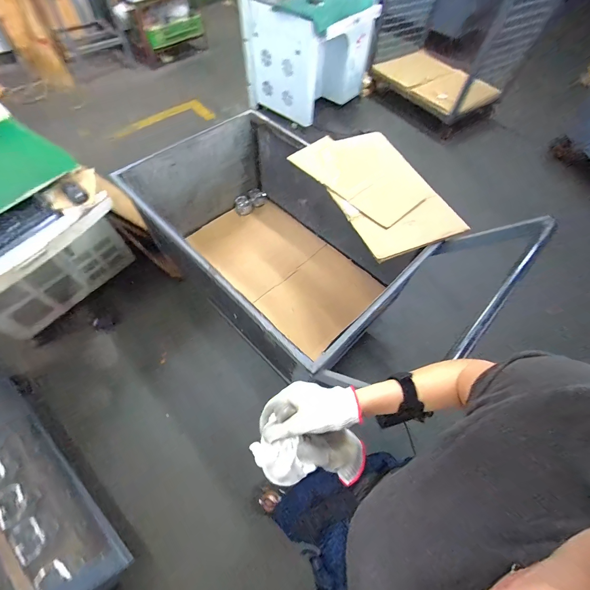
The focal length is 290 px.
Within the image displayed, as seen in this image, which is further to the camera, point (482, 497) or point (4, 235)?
point (4, 235)

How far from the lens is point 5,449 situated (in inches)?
36.12

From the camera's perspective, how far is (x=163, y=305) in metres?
1.54

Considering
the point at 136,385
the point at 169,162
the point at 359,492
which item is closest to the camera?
the point at 359,492

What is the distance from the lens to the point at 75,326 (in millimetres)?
1543

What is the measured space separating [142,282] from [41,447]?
0.88 m

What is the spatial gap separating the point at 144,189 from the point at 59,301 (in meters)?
0.81

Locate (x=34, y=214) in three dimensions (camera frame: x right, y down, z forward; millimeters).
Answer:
(-916, -282, 1006)

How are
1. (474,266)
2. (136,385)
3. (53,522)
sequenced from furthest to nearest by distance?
1. (136,385)
2. (474,266)
3. (53,522)

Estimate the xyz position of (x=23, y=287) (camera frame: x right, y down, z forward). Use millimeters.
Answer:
(-1289, -35, 1358)

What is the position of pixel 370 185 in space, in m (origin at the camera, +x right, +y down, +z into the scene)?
(0.343, -0.495, 1.297)

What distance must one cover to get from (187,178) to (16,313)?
1050 millimetres

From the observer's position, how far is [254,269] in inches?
67.37

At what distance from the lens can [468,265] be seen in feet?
3.91

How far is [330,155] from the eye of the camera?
1290 mm

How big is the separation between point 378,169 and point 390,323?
2.908 ft

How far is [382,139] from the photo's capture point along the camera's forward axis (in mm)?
1256

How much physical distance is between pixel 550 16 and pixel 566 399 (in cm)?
244.5

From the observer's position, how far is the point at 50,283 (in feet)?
4.70

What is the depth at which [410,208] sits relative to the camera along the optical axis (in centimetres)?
124.7

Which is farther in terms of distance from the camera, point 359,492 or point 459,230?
point 459,230

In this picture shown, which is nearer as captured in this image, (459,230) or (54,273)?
(459,230)

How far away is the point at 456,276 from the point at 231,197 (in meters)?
1.29
